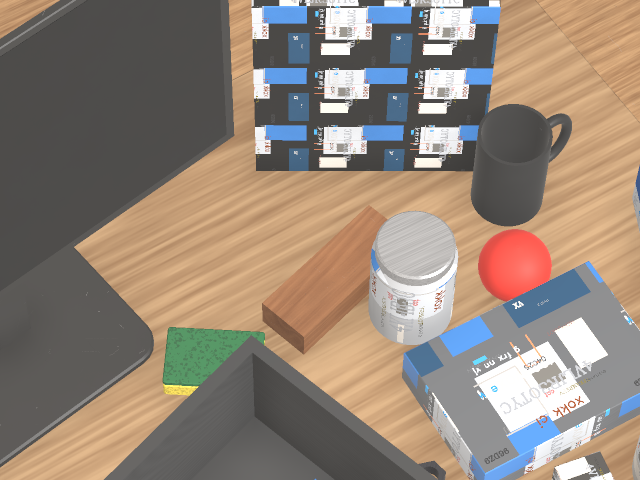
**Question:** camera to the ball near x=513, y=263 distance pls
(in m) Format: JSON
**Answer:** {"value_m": 2.1}

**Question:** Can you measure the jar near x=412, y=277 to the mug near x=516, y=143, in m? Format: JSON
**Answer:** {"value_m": 0.2}

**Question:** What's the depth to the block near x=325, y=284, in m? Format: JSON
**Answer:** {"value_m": 2.1}

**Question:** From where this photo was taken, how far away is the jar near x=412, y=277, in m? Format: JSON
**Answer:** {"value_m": 2.0}

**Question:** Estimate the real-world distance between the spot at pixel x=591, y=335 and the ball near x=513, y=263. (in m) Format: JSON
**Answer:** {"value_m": 0.1}

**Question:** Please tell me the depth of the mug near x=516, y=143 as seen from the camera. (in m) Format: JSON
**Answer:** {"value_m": 2.2}

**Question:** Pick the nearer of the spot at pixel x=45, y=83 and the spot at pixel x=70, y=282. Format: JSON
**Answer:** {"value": "spot at pixel x=45, y=83"}

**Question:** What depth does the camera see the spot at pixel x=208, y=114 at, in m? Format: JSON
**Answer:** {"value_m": 2.0}

